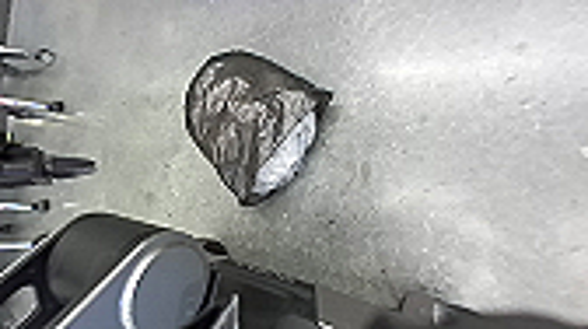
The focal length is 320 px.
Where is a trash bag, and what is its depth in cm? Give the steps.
Pixel: (257, 106)
Opposite edges: (187, 99), (303, 157)
Size in the image = √((303 − 187)² + (157 − 99)²) = 130 px
Real size ≈ 30.9 cm
Depth = focal length × real size ÷ size in the image = 320 × 30.9 ÷ 130 = 76.1 cm
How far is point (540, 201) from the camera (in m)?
0.564
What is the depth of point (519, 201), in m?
0.580
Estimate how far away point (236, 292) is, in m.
0.623
